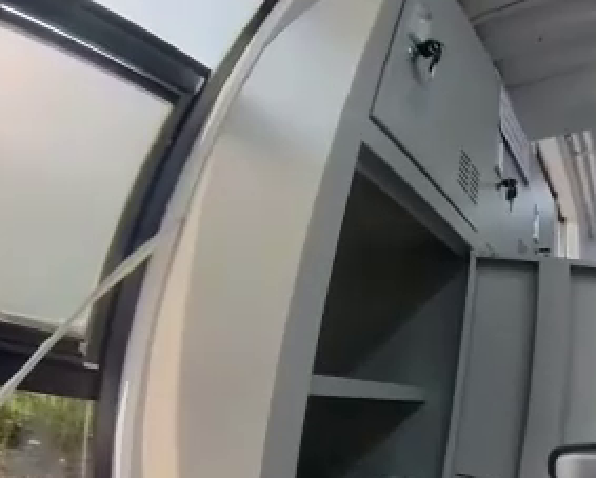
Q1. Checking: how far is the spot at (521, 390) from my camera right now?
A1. 0.300 meters.

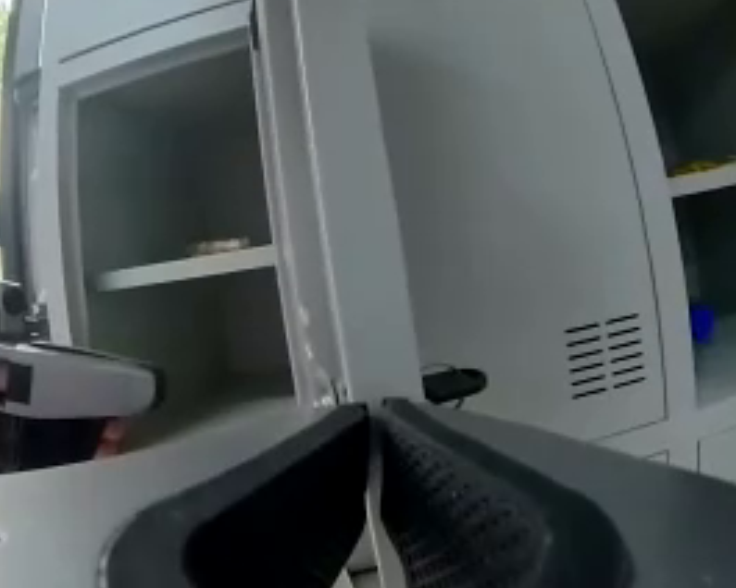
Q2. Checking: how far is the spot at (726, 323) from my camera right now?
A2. 0.489 meters.

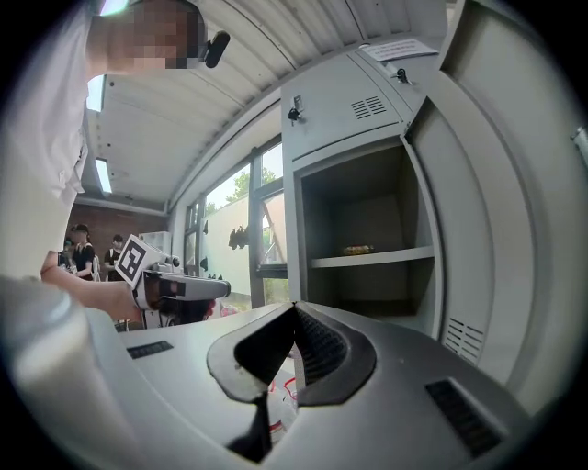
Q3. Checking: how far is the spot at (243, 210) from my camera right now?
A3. 1.685 meters.

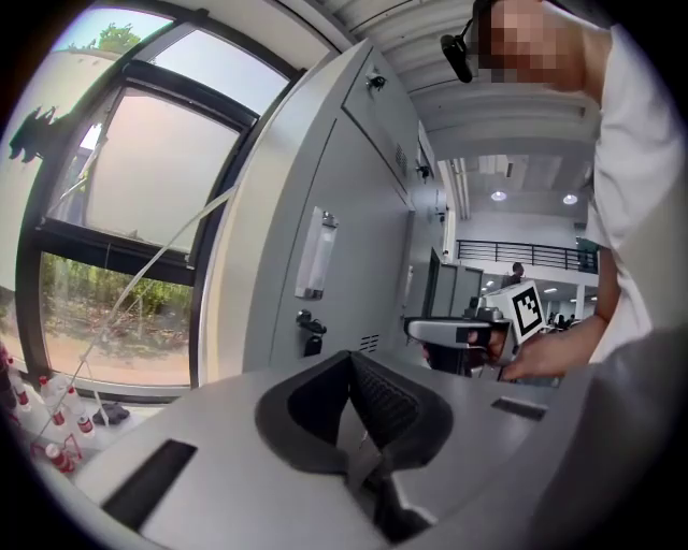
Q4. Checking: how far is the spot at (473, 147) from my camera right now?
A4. 1.089 meters.

